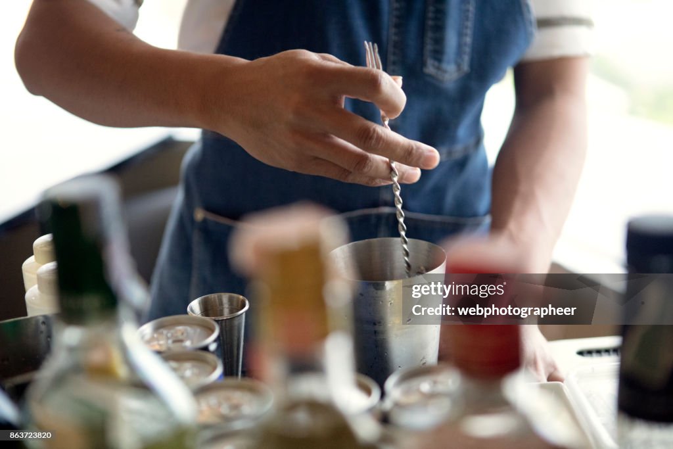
Prompt: How far do you reckon the stainless steel mixing tin at (387, 304) is from the metal jigger cup at (227, 325)? Roughly is fine.
Response: Estimated: 12 centimeters.

Prompt: What's the metal jigger cup at (227, 325)'s width? Roughly is fine.
Response: Probably around 4 centimeters.

Prompt: distance camera the metal jigger cup at (227, 325)
Roughly is fine.
Response: Approximately 73 centimeters.

